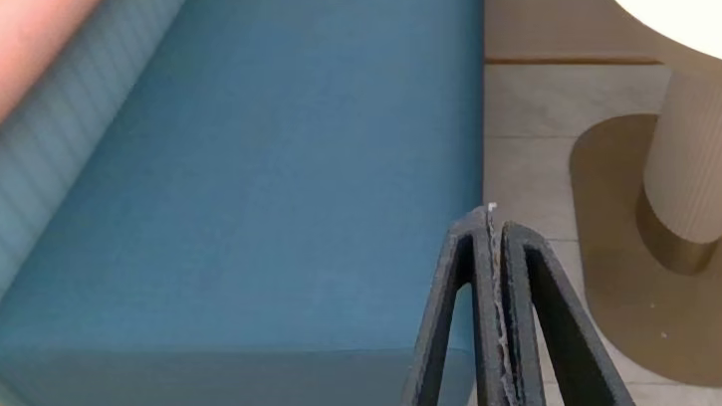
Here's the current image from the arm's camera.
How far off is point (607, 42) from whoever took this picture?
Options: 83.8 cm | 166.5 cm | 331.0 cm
166.5 cm
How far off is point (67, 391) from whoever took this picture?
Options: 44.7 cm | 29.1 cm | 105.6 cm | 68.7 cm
68.7 cm
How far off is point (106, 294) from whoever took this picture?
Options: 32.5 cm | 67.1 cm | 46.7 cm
67.1 cm
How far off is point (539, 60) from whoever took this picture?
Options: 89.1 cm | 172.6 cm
172.6 cm
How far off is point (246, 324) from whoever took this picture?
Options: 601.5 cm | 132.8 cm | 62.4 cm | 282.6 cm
62.4 cm
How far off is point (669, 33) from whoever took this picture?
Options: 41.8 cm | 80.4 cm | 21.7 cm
41.8 cm
